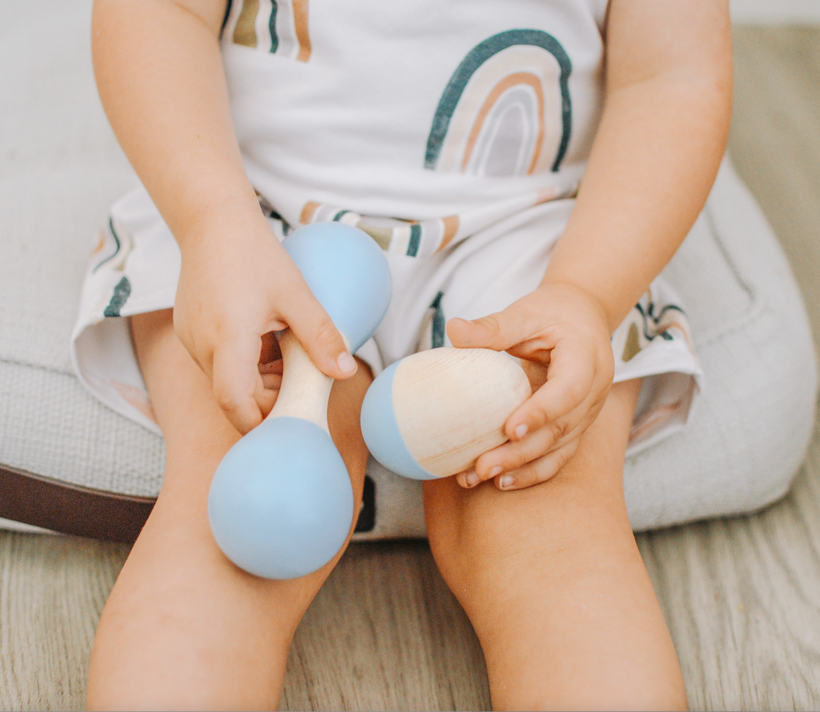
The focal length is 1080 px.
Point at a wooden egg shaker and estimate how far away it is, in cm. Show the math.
Pixel: (442, 409)
Endpoints: (366, 443), (522, 373)
Size in pixels = √((522 − 366)² + (443 − 373)²) = 171 px
Actual size ≈ 6.7 cm
Distance = focal length × actual size ÷ size in pixels = 1080 × 6.7 ÷ 171 = 42.3 cm
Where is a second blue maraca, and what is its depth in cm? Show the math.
Pixel: (294, 439)
Endpoints: (263, 574), (353, 228)
Size in pixels = √((353 − 263)² + (574 − 228)²) = 358 px
Actual size ≈ 13.5 cm
Distance = focal length × actual size ÷ size in pixels = 1080 × 13.5 ÷ 358 = 40.7 cm
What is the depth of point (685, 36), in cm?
52.6
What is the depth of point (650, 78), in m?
0.538
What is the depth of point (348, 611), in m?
0.538
